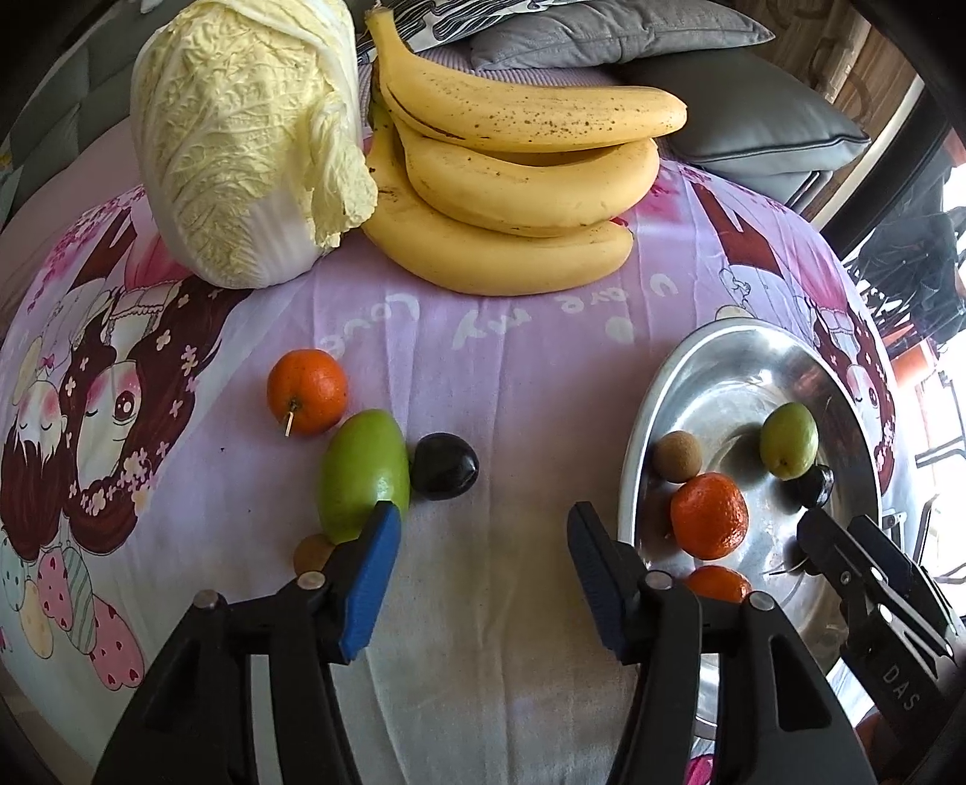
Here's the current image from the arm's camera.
Ignore everything else; how wide is the dark purple round fruit at (x=444, y=470) in centimeters?
2.7cm
camera to the pale yellow cabbage at (x=273, y=151) distance pls
Report lengths in centimeters.
9.2cm
Range to the dark purple round fruit at (x=444, y=470) in centimeters?
14.4cm
